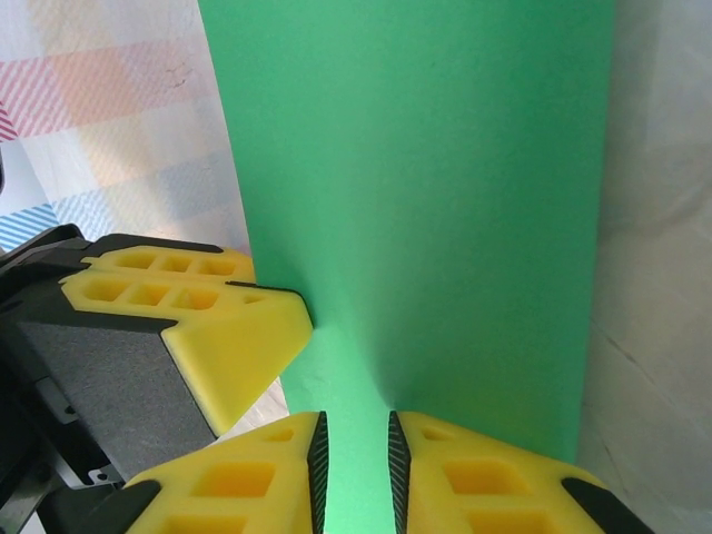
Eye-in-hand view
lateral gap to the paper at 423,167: Right by 1.0 cm.
